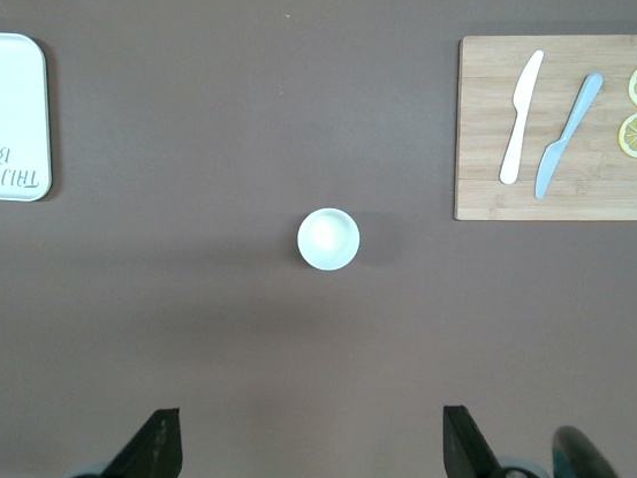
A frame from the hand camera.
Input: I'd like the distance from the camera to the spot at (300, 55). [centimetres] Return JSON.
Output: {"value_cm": 60.3}
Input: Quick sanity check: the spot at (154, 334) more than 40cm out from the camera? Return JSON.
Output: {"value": true}
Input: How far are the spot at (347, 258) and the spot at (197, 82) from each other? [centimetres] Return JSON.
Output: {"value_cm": 31.5}
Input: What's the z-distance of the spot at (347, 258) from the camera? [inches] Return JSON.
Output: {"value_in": 22.1}
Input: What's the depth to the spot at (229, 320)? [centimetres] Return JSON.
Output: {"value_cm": 65.7}
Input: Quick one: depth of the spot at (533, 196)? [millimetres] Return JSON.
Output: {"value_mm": 594}
